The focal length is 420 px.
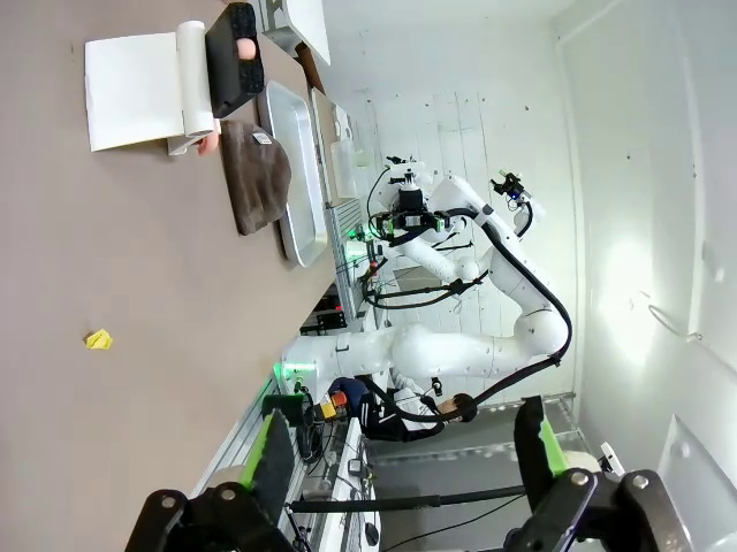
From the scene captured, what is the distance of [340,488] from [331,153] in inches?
65.26

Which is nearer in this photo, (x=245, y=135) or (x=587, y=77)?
(x=245, y=135)

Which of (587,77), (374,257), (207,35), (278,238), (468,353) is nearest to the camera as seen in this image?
(207,35)

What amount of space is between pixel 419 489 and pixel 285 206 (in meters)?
3.351

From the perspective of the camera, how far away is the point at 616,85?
237.9 centimetres

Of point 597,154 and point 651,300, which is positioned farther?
point 597,154

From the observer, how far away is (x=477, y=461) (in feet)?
11.615

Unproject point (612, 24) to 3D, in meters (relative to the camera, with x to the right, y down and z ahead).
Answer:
(1.709, -1.809, 2.184)

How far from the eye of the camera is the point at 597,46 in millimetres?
2491

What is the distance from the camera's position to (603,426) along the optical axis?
323.9 cm

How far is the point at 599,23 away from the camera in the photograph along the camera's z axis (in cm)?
233.9

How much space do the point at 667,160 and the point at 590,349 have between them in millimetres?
2099

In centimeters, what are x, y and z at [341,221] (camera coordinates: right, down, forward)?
(-14.1, -31.6, 216.0)

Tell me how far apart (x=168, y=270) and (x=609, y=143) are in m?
3.251

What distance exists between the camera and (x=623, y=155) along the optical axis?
252.8cm

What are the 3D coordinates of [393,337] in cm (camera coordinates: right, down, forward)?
(6.2, 13.9, 104.5)

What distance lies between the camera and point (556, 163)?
11.385 ft

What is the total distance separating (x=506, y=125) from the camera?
3.457 m

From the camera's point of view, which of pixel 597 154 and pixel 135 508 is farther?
pixel 597 154

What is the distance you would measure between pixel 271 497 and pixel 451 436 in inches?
164.72

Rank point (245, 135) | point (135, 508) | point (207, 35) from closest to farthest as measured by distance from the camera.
point (135, 508) → point (207, 35) → point (245, 135)

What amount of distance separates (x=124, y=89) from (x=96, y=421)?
27.2 cm

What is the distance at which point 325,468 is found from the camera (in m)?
1.093
